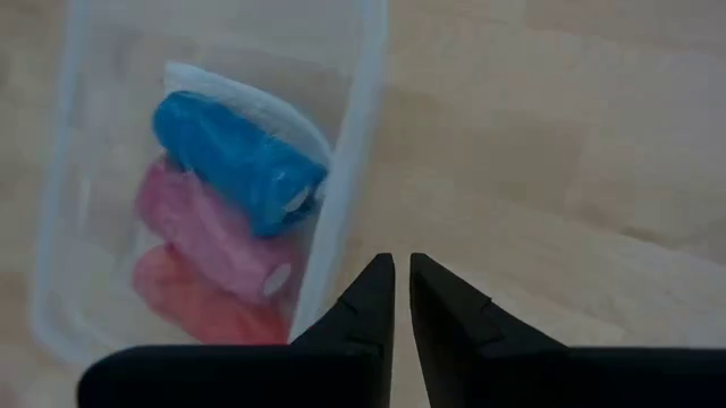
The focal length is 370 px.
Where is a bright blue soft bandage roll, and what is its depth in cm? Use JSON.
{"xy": [255, 169], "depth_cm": 20.8}
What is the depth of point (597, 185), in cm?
18.0
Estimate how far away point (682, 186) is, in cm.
16.9
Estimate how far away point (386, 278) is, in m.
0.086
